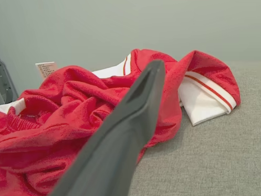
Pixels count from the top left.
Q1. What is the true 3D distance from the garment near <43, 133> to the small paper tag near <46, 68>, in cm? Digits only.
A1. 16.7

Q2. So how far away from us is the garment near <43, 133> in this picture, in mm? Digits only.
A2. 240

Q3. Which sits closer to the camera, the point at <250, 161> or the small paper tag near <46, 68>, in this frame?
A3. point at <250, 161>

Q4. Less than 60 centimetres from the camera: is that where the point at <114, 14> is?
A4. nope

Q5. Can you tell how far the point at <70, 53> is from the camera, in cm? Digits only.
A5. 95.8

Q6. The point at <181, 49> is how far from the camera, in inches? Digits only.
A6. 31.7

